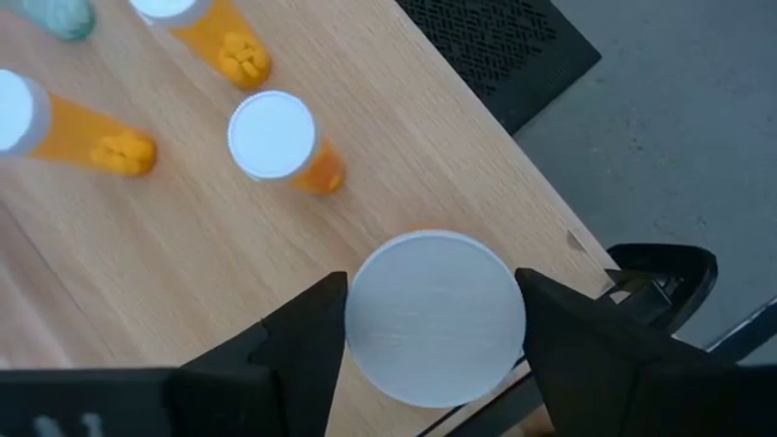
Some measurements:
Scrolling through this picture from its upper end, which of the white cap near (435, 313) or the translucent orange bottle near (52, 131) do you come across first? the translucent orange bottle
If the translucent orange bottle near (52, 131) were turned to face toward the white cap near (435, 313), which way would it face in the image, left or right? right
If a laser pointer held at the translucent orange bottle near (52, 131) put its dot on the white cap near (435, 313), in which direction across the image was it shining, left or right? right
